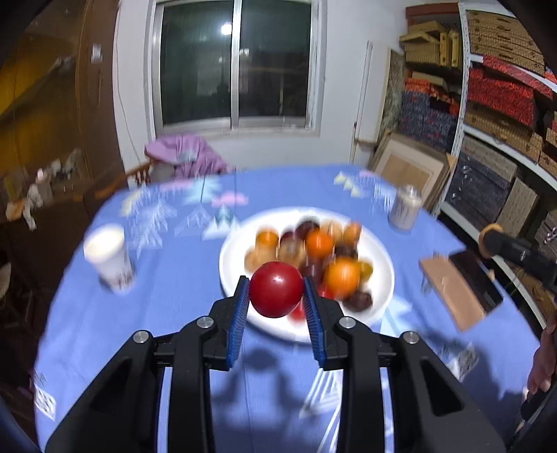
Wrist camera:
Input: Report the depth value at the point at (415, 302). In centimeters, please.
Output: roughly 26.8 centimeters
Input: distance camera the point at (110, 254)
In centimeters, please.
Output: roughly 22.5 centimeters
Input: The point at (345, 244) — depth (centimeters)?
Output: roughly 33.9 centimeters
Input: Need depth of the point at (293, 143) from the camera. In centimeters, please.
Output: roughly 140.5 centimeters
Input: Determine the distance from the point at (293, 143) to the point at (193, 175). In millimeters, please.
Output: roughly 741 millimeters
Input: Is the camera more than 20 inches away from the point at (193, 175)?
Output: yes
